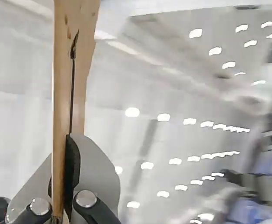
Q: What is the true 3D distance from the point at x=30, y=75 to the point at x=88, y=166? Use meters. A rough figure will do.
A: 3.8 m
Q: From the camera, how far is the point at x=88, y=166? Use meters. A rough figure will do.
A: 0.1 m
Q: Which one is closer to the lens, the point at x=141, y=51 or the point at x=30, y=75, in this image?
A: the point at x=30, y=75
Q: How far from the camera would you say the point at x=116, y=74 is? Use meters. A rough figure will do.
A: 4.7 m
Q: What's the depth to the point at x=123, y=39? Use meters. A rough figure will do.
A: 4.6 m
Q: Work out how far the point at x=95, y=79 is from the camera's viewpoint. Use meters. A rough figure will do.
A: 4.3 m
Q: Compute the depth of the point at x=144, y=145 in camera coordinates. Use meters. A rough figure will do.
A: 5.4 m
